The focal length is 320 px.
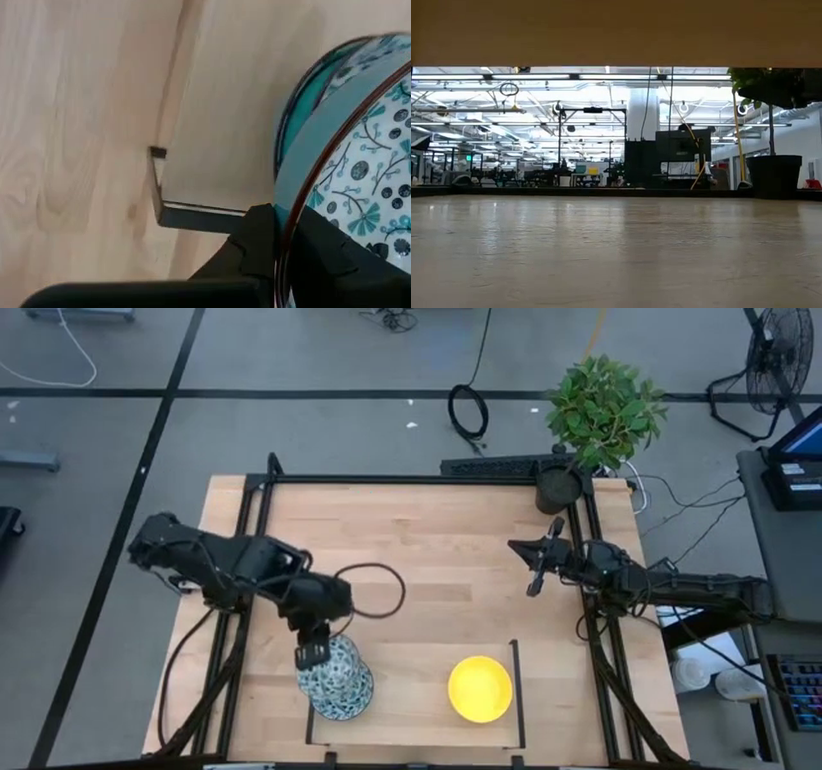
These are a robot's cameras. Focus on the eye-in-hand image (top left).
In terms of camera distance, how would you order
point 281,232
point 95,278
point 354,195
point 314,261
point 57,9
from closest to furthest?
point 314,261, point 281,232, point 354,195, point 57,9, point 95,278

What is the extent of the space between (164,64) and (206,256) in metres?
0.225

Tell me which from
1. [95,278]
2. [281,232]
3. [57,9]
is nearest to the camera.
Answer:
[281,232]

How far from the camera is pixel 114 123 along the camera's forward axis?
33.2cm

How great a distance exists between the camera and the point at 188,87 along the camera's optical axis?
19.7 cm

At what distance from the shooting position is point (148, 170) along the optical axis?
1.142 feet

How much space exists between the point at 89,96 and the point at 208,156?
0.170 meters

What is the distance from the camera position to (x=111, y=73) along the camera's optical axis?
1.064ft

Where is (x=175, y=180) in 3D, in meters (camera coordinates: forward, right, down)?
(0.205, -0.018, 0.016)

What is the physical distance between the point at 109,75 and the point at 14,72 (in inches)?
3.08

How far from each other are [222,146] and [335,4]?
0.128 meters

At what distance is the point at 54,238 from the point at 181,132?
0.699 feet

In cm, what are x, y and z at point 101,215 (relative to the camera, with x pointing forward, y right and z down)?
(34.4, -10.5, 6.3)

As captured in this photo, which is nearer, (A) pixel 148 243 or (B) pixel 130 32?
(B) pixel 130 32

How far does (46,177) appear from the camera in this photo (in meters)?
0.324

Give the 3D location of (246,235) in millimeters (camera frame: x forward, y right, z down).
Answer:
(76, 10, 20)

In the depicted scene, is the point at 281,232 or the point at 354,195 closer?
the point at 281,232

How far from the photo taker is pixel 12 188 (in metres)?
0.318

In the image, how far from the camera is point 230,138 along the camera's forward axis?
0.210m

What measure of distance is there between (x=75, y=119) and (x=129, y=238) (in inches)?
5.32

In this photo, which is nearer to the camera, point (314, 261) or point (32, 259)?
point (314, 261)

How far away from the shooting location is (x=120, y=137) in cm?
33.7

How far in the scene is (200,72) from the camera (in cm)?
19.7
